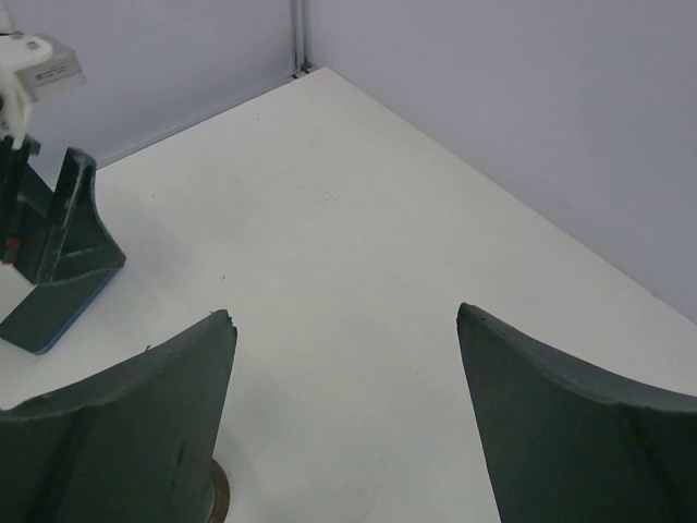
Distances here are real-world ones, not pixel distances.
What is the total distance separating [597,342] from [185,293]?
52.7 cm

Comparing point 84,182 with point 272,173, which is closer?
point 84,182

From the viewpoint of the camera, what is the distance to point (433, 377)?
49.7cm

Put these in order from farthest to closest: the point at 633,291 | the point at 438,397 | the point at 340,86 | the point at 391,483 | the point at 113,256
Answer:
1. the point at 340,86
2. the point at 633,291
3. the point at 438,397
4. the point at 391,483
5. the point at 113,256

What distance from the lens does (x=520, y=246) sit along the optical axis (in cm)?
61.4

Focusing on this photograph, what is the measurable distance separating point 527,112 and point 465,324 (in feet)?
1.76

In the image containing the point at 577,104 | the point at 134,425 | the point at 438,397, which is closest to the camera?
the point at 134,425

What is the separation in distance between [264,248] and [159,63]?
381 mm

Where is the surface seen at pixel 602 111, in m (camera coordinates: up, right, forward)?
(0.186, 0.303, 0.504)

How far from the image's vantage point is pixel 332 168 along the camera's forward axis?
2.240ft

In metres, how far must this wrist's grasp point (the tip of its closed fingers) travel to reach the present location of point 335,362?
0.36

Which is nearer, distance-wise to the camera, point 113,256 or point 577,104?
point 113,256

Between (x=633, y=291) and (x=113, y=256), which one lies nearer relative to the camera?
(x=113, y=256)

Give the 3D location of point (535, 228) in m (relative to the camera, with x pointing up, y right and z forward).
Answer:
(0.059, 0.279, 0.636)

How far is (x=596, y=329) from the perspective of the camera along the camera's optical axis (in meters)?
0.55

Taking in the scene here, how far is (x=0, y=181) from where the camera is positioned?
281mm

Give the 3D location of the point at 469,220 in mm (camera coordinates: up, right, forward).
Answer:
(70, 180, 637)

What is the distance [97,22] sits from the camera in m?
0.59

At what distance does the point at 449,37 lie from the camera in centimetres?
60.5

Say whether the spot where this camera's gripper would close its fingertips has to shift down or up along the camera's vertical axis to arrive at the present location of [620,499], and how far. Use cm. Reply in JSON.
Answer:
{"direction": "down", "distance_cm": 1.8}

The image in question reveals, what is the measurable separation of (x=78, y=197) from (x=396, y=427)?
1.214 feet

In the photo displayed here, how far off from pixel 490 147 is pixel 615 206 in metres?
0.20

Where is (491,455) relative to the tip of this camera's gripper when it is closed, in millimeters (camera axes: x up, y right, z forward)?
(-35, 41, -33)

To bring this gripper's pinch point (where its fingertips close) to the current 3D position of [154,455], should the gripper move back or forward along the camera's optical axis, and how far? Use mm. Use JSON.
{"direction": "back", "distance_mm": 61}

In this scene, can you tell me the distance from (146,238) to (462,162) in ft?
1.65

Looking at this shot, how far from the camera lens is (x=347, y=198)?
648 millimetres

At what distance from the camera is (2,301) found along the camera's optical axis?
51.8 centimetres
